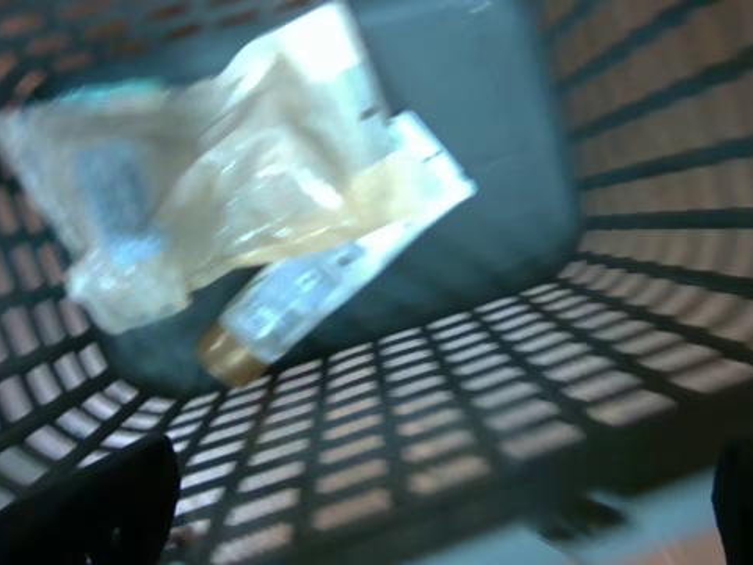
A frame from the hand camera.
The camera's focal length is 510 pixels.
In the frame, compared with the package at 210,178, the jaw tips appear lower.
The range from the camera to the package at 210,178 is 0.321 meters.
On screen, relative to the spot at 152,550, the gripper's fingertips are higher.
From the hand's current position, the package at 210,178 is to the left.
